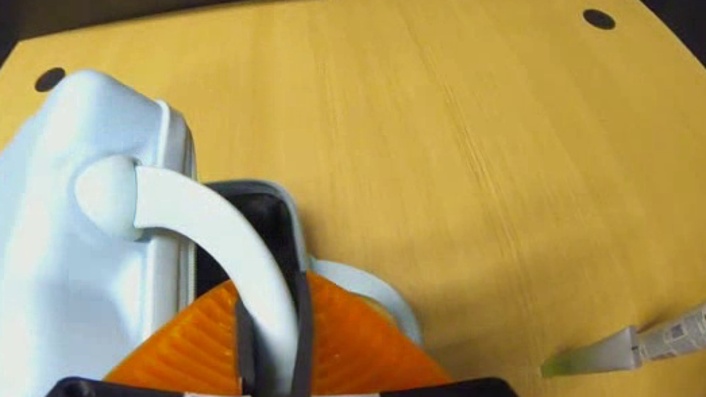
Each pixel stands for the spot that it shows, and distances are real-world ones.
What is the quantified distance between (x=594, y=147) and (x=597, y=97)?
3.59 inches

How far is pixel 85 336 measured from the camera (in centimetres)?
11.3

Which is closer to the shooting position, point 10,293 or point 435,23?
point 10,293

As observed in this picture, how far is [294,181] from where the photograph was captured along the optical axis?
416mm

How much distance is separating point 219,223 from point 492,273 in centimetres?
29.6

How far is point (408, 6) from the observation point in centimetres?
56.8

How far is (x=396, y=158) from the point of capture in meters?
0.429

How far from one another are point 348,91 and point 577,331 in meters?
0.377

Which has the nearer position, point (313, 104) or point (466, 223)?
point (466, 223)

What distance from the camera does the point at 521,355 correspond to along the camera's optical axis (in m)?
0.323

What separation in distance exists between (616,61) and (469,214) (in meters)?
0.358

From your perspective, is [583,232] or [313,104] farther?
[313,104]

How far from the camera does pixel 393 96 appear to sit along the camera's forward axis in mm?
474

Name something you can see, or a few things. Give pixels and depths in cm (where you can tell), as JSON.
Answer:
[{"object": "pale blue hard-shell suitcase", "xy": [41, 258], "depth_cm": 11.9}, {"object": "skin care tube", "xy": [656, 339]}, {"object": "wooden table", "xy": [447, 123], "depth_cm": 45.1}]

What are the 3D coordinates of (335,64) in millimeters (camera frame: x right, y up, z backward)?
(-19, 185, -504)

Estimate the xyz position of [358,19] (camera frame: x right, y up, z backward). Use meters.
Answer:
(0.013, 0.279, -0.552)

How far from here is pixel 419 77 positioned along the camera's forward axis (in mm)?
489

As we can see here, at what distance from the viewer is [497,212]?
1.295ft
